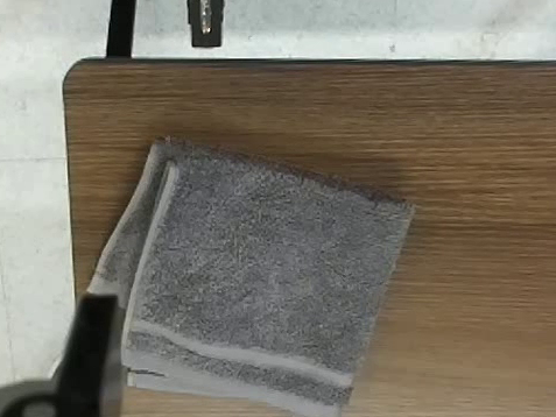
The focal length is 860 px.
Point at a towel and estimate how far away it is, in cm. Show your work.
Pixel: (250, 255)
Endpoints: (108, 243), (373, 325)
Span in the image = √((373 - 108)² + (325 - 243)²) = 277 px
True span ≈ 18.4 cm
Depth = focal length × true span / span in the image = 860 × 18.4 / 277 = 57.1 cm
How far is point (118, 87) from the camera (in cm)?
55.4
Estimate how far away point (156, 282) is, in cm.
56.8
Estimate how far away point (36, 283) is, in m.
1.429
